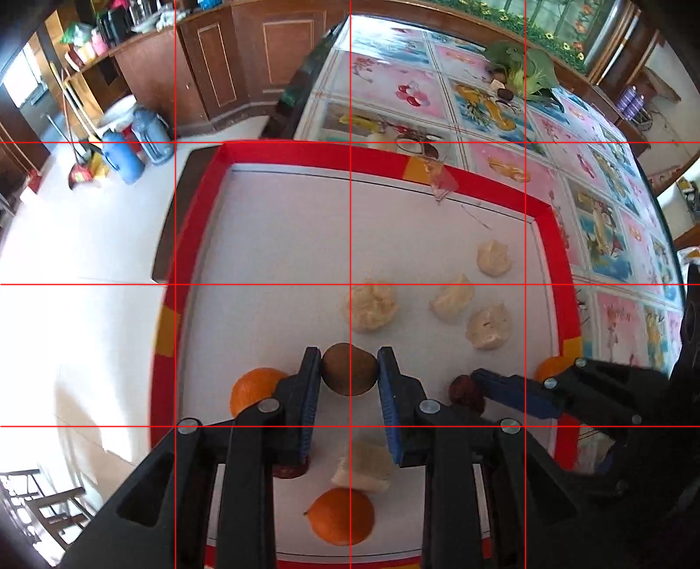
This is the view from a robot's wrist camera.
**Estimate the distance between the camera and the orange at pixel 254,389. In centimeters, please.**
9.1

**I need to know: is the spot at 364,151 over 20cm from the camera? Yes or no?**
no

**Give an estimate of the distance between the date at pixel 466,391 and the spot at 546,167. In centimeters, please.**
26.8

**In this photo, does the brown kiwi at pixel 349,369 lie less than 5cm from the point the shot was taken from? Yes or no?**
no

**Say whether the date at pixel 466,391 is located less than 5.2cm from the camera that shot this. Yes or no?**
no

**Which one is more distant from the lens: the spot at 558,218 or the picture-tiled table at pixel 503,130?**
picture-tiled table at pixel 503,130

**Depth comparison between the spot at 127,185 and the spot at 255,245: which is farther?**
spot at 127,185

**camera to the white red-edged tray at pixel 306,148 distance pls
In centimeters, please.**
15.0

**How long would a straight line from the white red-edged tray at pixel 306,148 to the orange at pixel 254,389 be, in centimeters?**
13.8

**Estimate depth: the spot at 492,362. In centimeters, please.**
14.3

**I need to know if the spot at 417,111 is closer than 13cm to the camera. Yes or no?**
no

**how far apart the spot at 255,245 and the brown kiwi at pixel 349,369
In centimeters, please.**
8.8

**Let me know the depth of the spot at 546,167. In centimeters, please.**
21.9

